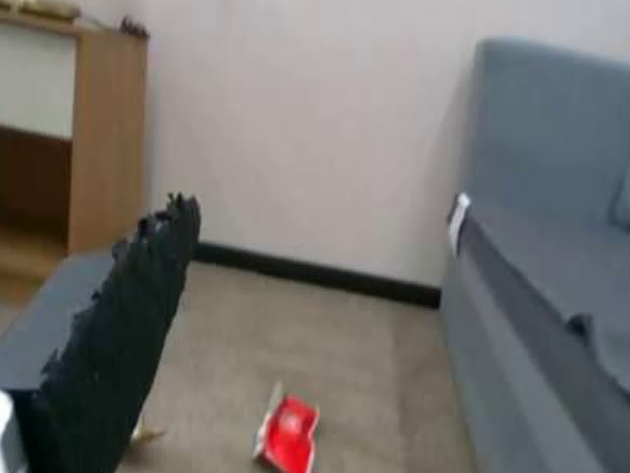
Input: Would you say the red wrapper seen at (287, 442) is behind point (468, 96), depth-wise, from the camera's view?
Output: no
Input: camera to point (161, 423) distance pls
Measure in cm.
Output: about 89.4 cm
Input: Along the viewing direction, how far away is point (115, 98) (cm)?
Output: about 122.1 cm
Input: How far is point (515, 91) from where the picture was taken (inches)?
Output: about 48.6 in
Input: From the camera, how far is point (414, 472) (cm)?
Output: about 87.9 cm
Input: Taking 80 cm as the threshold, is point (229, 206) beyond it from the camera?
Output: yes
